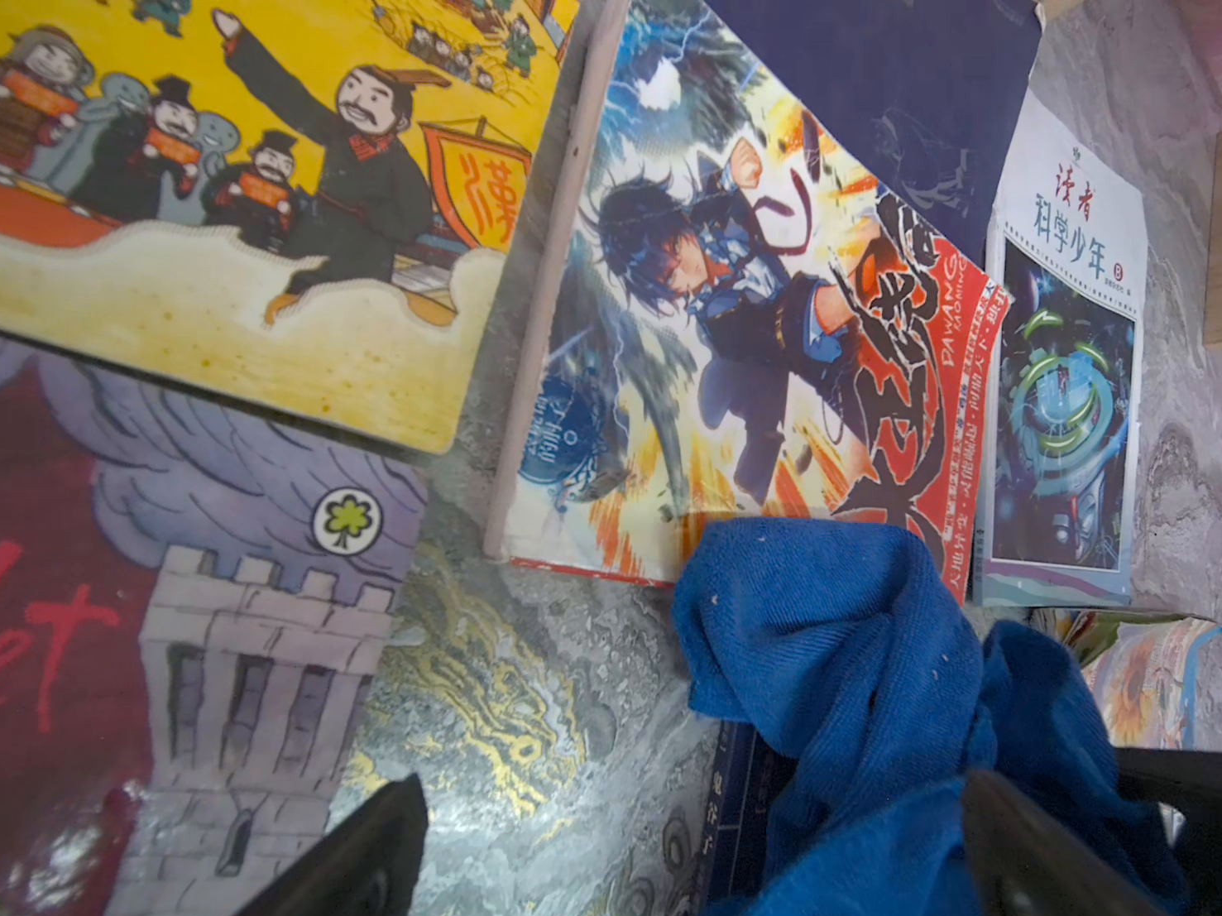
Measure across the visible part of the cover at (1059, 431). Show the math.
True span ≈ 26.0 cm
Opposite edges: (1052, 603), (1073, 135)
Span in pixels = √((1073 - 1052)² + (603 - 135)²) = 468 px
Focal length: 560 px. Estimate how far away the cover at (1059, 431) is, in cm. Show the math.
Distance = focal length × true span / span in pixels = 560 × 26.0 / 468 = 31.1 cm
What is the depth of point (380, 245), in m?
0.122
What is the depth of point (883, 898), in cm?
15.6
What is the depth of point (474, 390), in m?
0.146
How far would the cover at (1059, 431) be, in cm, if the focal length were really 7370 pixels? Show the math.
Distance = focal length × true span / span in pixels = 7370 × 26.0 / 468 = 409.4 cm
